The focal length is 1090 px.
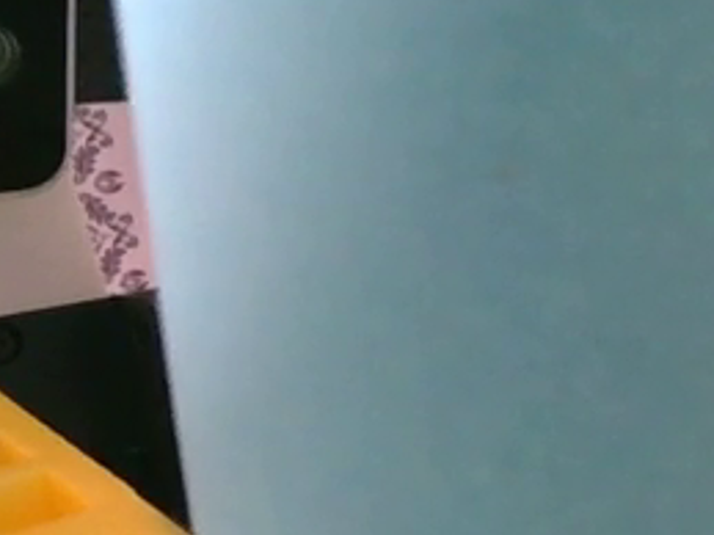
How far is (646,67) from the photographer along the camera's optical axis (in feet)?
0.140

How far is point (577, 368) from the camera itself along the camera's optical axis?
46mm

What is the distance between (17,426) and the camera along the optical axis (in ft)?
0.419

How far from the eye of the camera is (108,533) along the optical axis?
10.7 cm

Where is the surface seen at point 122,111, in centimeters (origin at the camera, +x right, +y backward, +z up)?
(-12.3, -61.7, 8.4)

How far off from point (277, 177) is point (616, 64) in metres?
0.015

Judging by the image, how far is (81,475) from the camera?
117 mm

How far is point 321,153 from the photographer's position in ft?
0.150

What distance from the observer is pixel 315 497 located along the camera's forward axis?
0.165 feet

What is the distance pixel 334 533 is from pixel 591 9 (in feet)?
0.085

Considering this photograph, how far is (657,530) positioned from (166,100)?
29mm

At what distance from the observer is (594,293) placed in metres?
0.045

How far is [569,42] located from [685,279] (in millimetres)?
11

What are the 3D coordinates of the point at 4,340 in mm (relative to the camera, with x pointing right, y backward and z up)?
(-49, -165, -11)

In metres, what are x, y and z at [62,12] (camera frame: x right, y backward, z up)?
(-0.042, -0.169, 0.037)

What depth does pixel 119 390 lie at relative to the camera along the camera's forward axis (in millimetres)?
174
